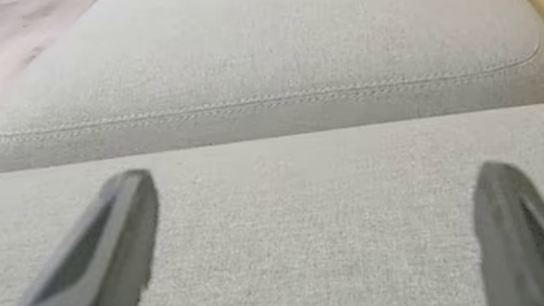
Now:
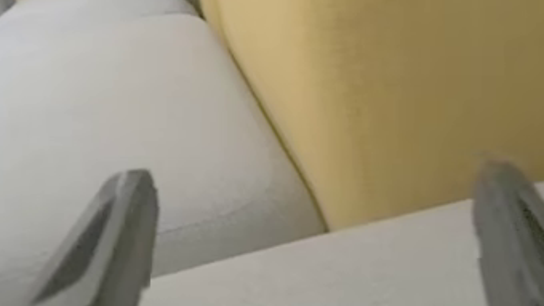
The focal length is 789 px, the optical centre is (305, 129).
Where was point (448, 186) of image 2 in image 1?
out of view
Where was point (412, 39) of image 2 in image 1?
out of view
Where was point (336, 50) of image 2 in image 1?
out of view
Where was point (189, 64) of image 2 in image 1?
out of view
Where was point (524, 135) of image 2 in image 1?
out of view
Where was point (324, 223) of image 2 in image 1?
out of view
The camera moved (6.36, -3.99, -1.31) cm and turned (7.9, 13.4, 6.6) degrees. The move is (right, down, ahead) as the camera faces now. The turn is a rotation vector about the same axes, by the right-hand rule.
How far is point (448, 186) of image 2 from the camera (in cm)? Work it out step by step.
Same point in image 1: out of view, so can't triangulate
Depth by eye ≈ 64.2 cm
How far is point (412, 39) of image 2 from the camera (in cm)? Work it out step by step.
Same point in image 1: out of view, so can't triangulate
Depth by eye ≈ 60.2 cm
